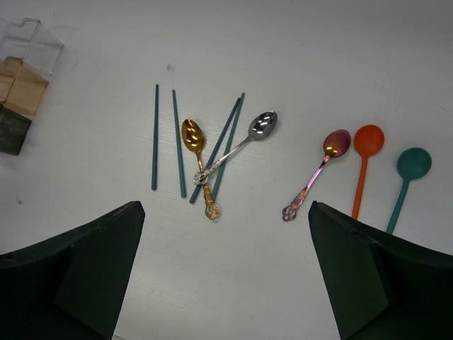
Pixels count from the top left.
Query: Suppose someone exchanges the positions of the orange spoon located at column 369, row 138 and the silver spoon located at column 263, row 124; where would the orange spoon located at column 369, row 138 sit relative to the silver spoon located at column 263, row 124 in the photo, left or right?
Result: Left.
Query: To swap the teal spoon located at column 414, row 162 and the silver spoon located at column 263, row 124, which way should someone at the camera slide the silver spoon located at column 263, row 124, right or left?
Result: Right.
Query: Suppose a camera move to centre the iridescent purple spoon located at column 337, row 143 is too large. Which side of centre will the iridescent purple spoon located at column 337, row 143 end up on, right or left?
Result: Left.
